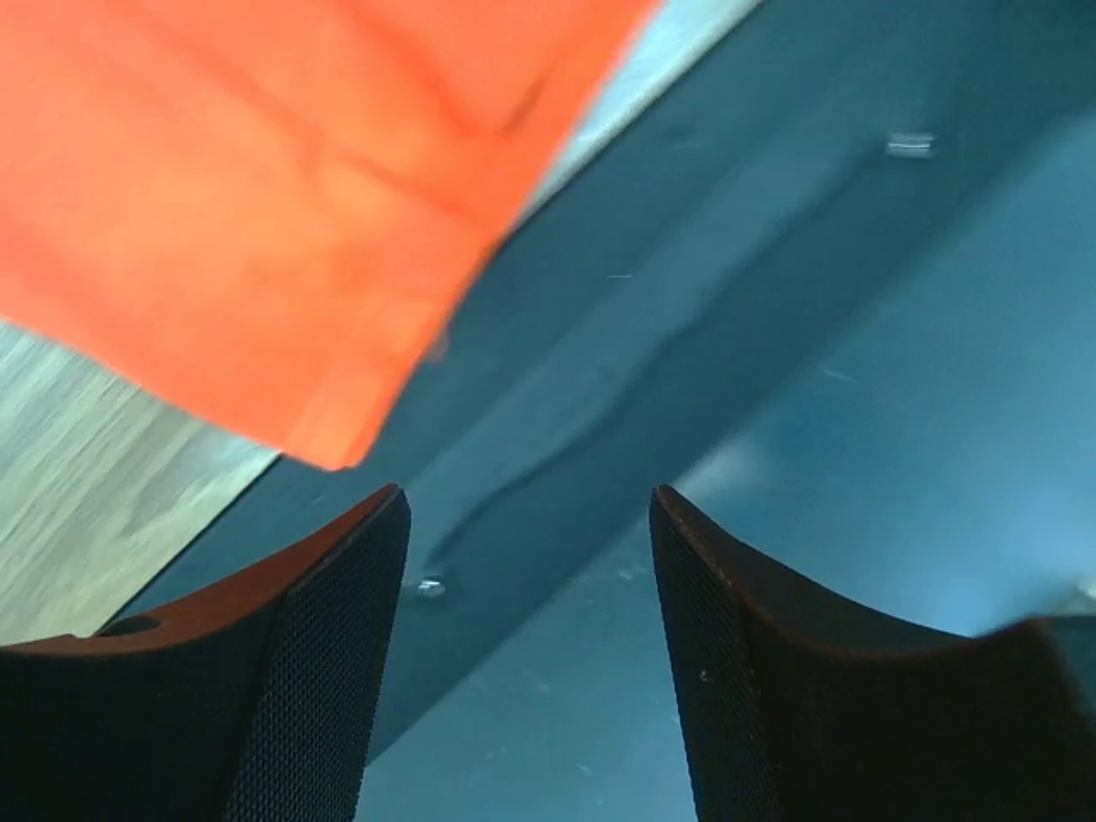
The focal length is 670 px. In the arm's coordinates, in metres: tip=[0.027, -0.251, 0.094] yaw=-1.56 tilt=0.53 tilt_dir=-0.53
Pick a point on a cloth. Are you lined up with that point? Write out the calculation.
Cloth: pixel (261, 196)
Spot straight below the gripper: (459, 361)
Error right in the picture ≈ -0.053 m
Error up in the picture ≈ 0.057 m
Picture right, in the arm's axes = (cos(yaw), sin(yaw)) = (cos(-1.56), sin(-1.56)) = (0.011, -1.000)
Picture up, in the arm's axes = (-sin(yaw), cos(yaw)) = (1.000, 0.011)
Move = error right × picture right + error up × picture up = -0.053 × (0.011, -1.000) + 0.057 × (1.000, 0.011) = (0.056, 0.054) m
Target = tip + move = (0.027, -0.251) + (0.056, 0.054) = (0.083, -0.197) m
Length of the move = √(0.056² + 0.054²) = 0.078 m
Lined up (within 0.02 m)? 0.078 ≥ 0.02, so no
